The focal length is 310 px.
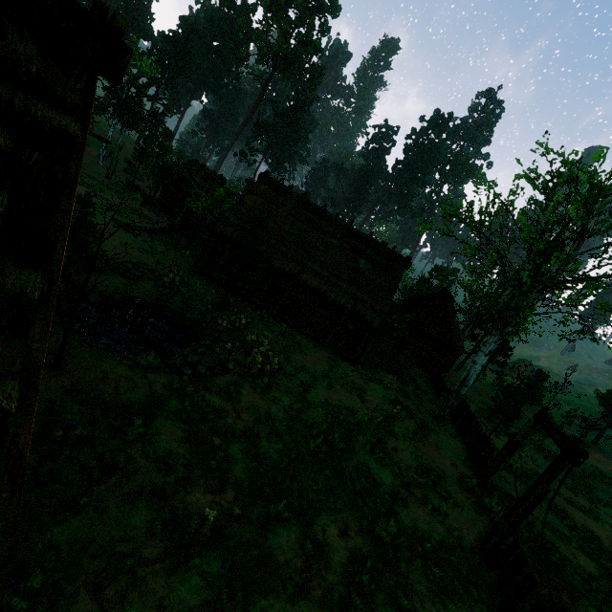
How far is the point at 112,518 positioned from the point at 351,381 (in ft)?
37.9

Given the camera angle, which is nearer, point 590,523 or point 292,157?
point 590,523

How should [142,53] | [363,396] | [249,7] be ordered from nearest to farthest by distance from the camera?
[363,396], [142,53], [249,7]

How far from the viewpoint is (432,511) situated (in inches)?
349

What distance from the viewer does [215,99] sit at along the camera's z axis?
66.9m

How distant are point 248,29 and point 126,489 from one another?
75.8 metres

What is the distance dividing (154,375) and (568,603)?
13525 millimetres

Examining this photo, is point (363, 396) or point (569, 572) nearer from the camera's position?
point (569, 572)

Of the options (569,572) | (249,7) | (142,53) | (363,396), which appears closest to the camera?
(569,572)

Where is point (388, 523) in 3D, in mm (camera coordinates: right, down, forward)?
(2161, 5685, 7996)

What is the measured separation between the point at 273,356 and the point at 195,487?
9357mm

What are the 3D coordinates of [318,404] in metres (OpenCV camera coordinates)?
(0.56, 4.25, 13.27)

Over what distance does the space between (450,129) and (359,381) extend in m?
84.7

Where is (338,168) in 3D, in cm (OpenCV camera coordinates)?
(780, -3341, 7450)

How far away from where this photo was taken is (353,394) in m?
14.3

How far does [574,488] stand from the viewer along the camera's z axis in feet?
68.9

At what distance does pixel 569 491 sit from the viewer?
20172 millimetres

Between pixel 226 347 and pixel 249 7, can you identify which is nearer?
pixel 226 347

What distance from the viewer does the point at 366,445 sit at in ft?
35.3

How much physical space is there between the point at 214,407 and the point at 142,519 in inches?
179

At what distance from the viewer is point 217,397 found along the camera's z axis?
11273mm

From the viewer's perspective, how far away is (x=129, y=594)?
508 cm

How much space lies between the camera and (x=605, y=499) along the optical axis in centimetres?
2098
